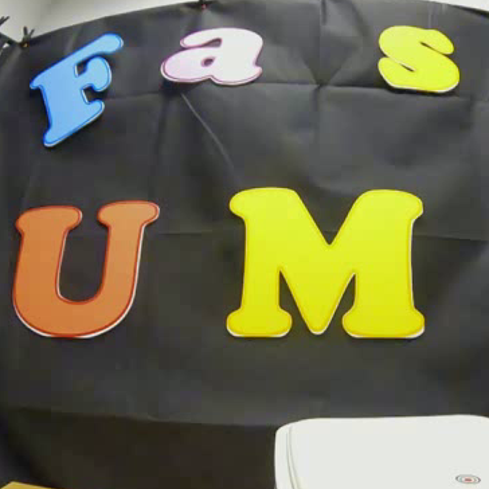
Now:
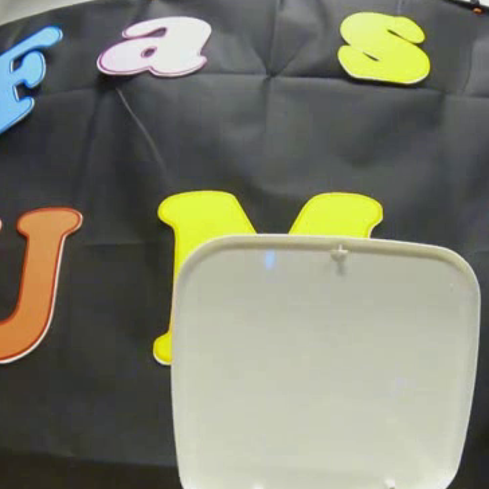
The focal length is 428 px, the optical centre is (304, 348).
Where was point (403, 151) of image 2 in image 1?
[439, 152]
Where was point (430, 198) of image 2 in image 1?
[463, 194]
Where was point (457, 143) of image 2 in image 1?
[485, 145]
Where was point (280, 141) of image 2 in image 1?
[331, 144]
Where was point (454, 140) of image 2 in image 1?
[483, 142]
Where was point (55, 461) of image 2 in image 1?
[131, 413]
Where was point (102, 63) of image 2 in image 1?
[166, 71]
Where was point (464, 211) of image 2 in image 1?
out of view
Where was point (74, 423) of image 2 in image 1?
[152, 379]
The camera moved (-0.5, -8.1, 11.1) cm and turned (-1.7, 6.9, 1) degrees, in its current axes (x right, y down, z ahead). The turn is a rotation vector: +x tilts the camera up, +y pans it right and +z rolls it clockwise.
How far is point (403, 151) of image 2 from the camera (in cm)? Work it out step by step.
Same point in image 1: (439, 152)
Lens distortion: too large to triangulate
Estimated depth: about 62.5 cm
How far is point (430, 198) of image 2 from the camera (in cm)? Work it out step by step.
Same point in image 1: (463, 194)
Lens distortion: too large to triangulate
Estimated depth: about 61.4 cm
